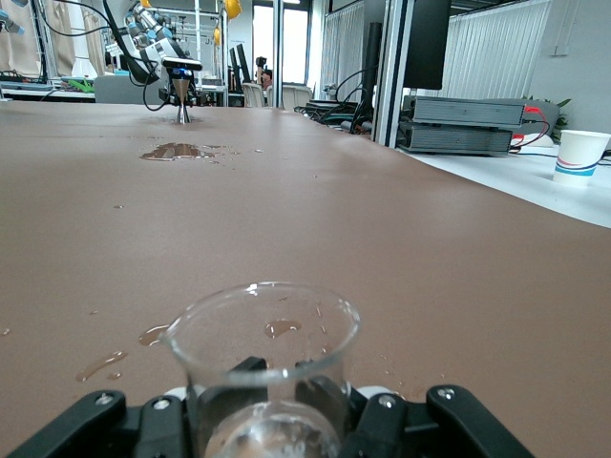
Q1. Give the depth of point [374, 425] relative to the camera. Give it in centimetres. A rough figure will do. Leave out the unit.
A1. 11

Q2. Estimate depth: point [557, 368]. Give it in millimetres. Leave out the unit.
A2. 180

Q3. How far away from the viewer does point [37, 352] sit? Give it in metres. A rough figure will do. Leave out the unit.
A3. 0.17

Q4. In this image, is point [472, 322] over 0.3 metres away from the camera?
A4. No

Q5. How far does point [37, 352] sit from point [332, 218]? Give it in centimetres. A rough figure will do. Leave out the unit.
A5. 26

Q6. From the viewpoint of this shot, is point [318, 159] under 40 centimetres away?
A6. No

